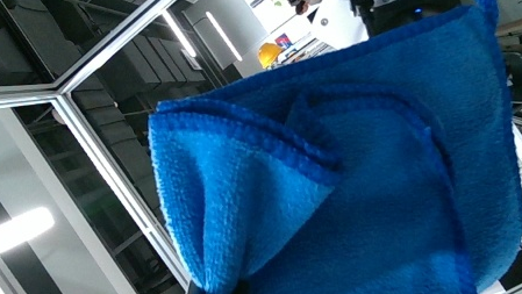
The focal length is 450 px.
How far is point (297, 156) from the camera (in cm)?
12.9
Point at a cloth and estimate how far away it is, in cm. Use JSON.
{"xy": [362, 243], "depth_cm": 14.9}
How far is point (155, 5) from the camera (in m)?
1.091
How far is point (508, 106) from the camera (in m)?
0.160
